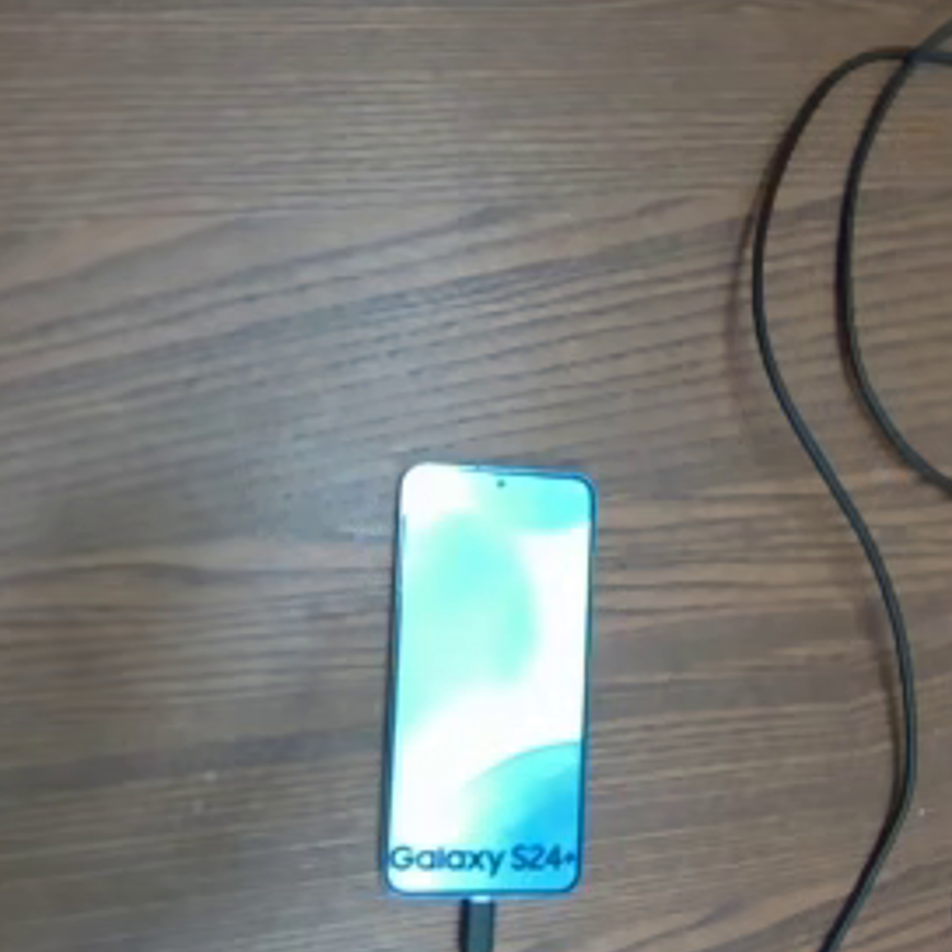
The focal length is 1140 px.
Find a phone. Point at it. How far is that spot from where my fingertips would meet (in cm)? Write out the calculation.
Where the fingertips would meet: at (450, 862), depth ≈ 9.5 cm
Phone: at (495, 523), depth ≈ 43.2 cm
Ahead = object depth - fingertip depth = 43.2 - 9.5 = 33.7 cm
Right of the fingertips ≈ 1.4 cm
Down from the fingertips ≈ -1.0 cm
Straight-line distance = sqrt(ahead^2 + right^2 + down^2) = sqrt(33.7^2 + 1.4^2 + (-1.0)^2) = 33.7 cm
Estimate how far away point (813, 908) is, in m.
0.455
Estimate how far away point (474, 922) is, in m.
0.416
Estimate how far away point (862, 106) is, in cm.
49.0
